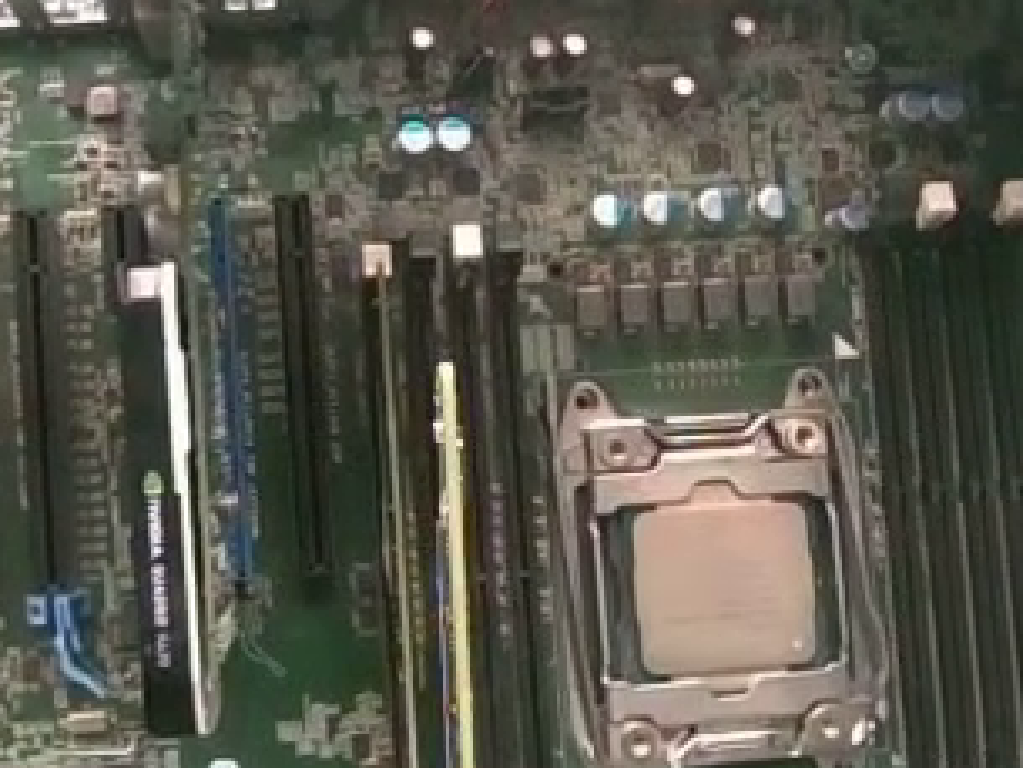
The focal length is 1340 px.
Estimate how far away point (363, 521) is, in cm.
31.8
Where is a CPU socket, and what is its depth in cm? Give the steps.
Location: (712, 531)
Edge pixels: (700, 416), (732, 764)
Apparent size = sqrt((732 - 700)**2 + (764 - 416)**2) = 349 px
Real size ~ 8.3 cm
Depth = focal length * real size / apparent size = 1340 * 8.3 / 349 = 31.9 cm
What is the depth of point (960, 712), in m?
0.322
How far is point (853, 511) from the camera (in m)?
0.323
